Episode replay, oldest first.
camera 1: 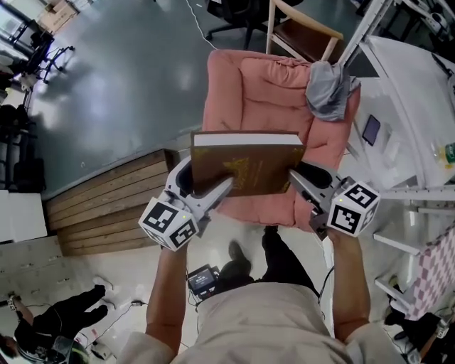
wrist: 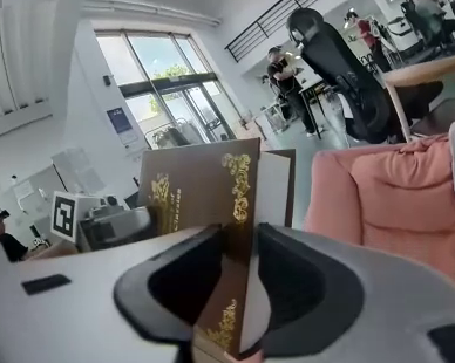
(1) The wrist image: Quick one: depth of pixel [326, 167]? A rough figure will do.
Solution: 52 cm.
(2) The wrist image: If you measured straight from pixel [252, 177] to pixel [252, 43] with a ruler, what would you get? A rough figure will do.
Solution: 674 cm.
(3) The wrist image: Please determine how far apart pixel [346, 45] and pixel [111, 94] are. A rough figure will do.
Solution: 347 cm.
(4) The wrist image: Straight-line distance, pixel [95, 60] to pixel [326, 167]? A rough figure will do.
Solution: 399 cm.
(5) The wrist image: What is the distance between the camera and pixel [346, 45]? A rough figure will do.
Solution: 52 cm.
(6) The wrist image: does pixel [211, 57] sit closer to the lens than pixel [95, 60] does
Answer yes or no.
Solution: No.
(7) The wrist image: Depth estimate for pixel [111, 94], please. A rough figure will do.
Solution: 260 cm.
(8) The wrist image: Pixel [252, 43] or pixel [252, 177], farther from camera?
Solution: Pixel [252, 43].
